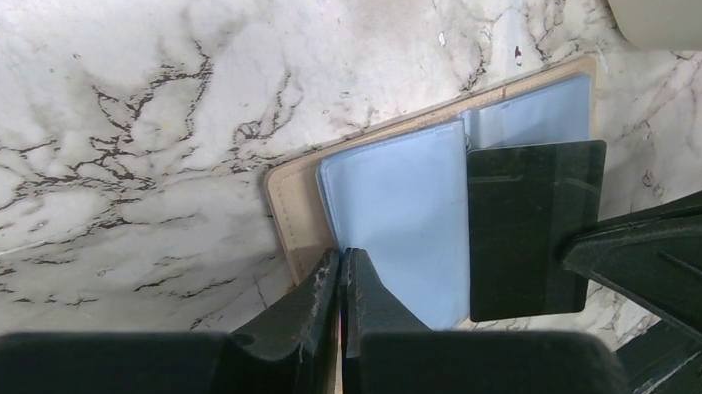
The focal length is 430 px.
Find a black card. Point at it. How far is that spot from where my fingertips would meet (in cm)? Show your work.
Where the fingertips would meet: pixel (346, 258), depth ≈ 14.9 cm
Black card: pixel (535, 183), depth ≈ 17.4 cm
Forward = object depth − fingertip depth = 17.4 − 14.9 = 2.5 cm
Right of the fingertips ≈ 7.5 cm
Down from the fingertips ≈ -2.7 cm
Straight-line distance = √(forward² + right² + down²) = √(2.5² + 7.5² + (-2.7)²) = 8.4 cm
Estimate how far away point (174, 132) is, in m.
0.12
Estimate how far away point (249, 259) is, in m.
0.14
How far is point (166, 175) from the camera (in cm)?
12.5
